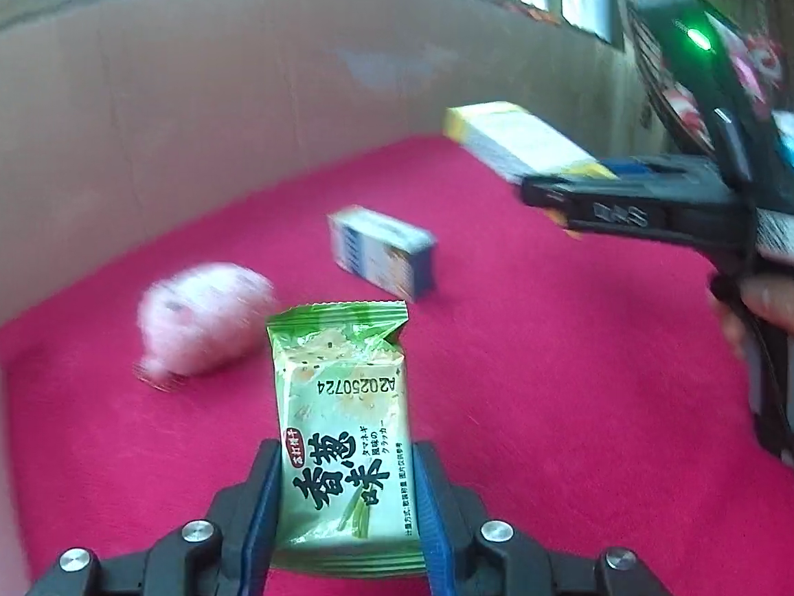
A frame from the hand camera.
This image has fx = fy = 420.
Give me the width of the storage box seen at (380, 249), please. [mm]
Approximately 42 millimeters

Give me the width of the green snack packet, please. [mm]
Approximately 36 millimeters

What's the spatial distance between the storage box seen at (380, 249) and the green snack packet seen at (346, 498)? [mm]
Approximately 176 millimeters

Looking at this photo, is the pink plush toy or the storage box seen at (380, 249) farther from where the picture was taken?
The storage box

